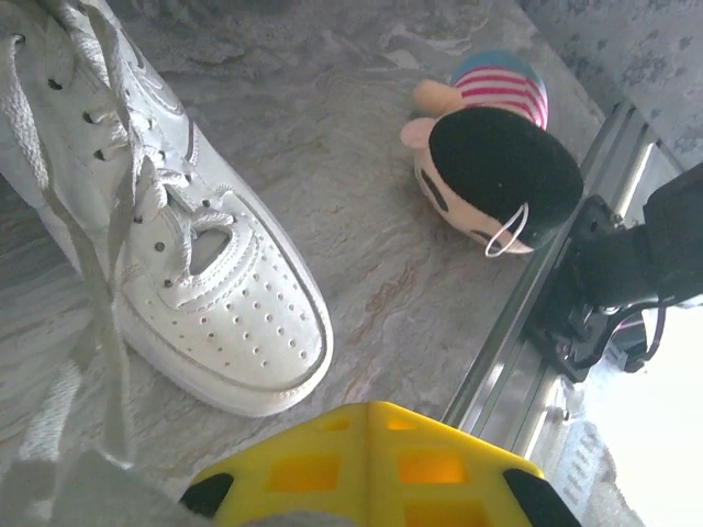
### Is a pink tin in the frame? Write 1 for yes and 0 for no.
0

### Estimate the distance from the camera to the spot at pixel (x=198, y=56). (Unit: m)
0.277 meters

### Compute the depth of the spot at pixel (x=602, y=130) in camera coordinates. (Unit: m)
0.510 meters

